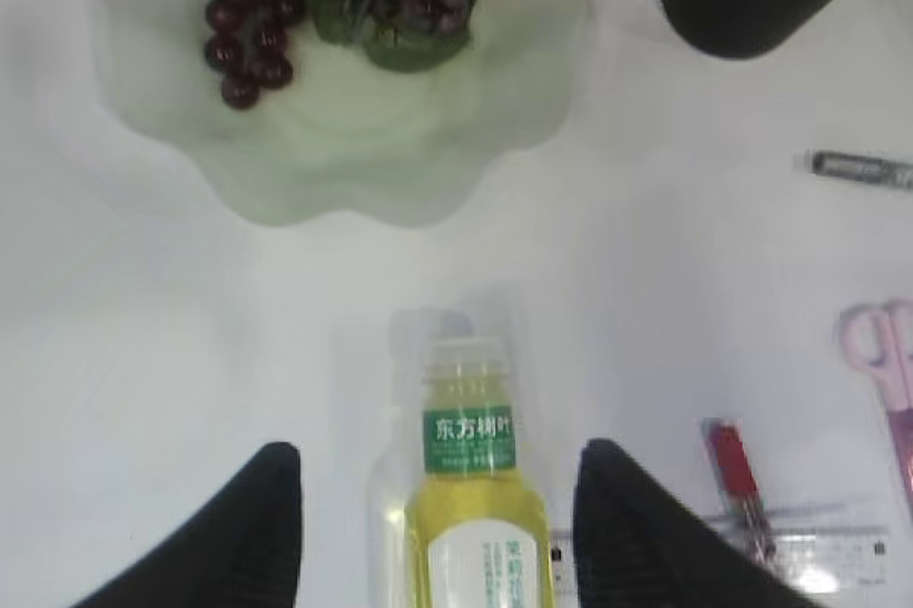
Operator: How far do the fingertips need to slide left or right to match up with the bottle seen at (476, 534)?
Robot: right: 0.017 metres
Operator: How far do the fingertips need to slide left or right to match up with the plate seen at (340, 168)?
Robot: left: 0.048 metres
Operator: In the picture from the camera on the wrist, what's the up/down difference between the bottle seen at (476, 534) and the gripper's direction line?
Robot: down: 0.125 metres
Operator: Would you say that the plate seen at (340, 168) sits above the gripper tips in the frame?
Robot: yes
